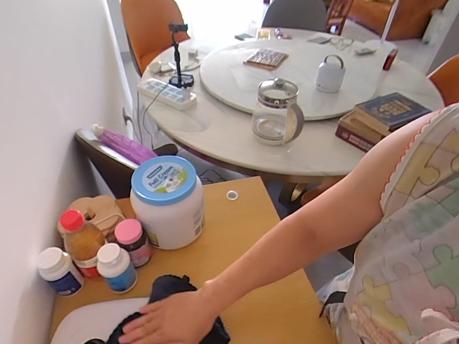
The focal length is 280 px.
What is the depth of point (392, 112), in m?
0.958
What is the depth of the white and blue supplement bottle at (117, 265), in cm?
51.0
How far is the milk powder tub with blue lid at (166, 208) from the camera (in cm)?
59.1
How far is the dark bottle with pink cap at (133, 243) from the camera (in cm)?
55.3
